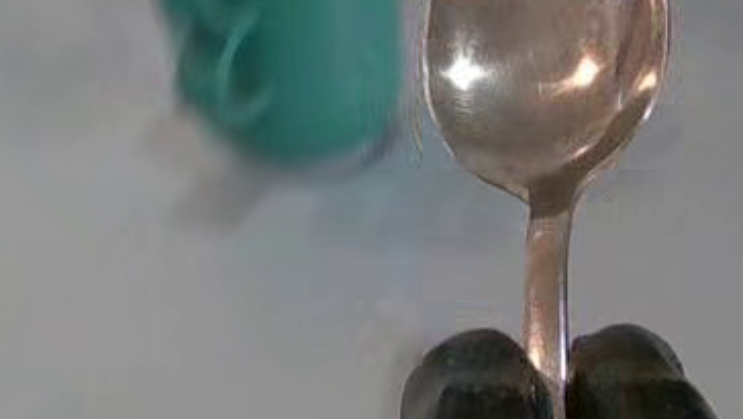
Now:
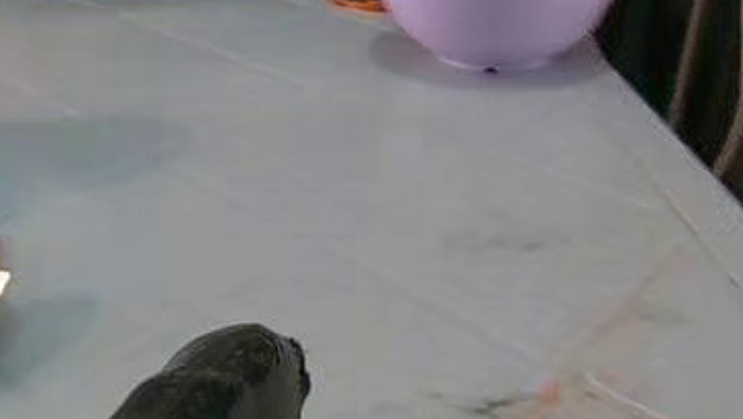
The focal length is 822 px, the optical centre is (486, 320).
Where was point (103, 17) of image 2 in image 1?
out of view
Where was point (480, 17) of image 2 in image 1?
out of view
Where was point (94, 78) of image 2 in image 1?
hidden
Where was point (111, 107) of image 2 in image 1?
hidden
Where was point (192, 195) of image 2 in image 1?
[693, 233]
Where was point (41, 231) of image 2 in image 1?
hidden
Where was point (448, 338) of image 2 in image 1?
out of view
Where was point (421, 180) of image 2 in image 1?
out of view
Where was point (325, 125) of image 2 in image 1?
out of view
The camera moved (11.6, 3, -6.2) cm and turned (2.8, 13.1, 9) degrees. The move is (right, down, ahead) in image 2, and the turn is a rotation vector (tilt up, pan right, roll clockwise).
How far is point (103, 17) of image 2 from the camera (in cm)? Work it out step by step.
In image 1: out of view, so can't triangulate
Depth by eye: about 54.1 cm
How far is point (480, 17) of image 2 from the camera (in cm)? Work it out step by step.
In image 1: out of view, so can't triangulate
Depth by eye: about 43.2 cm
